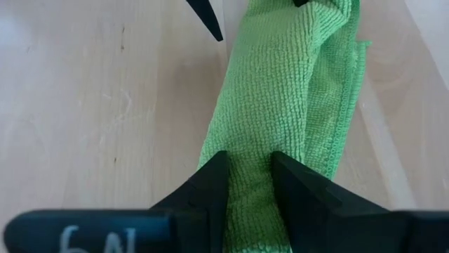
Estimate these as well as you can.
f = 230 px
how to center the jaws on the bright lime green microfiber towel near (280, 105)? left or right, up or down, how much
The move is 1 in to the right and 1 in up.
